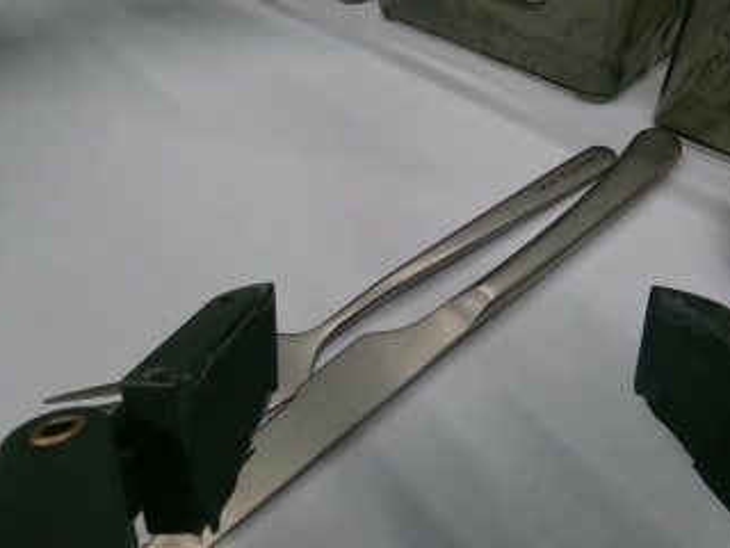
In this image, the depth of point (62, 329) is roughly 17.0 cm.
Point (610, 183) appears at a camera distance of 16.6 cm.
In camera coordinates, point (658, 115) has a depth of 18.3 cm.
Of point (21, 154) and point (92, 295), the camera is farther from point (21, 154).
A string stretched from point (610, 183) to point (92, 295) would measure 18.3 cm.
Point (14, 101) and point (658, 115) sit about 31.8 cm from each other.
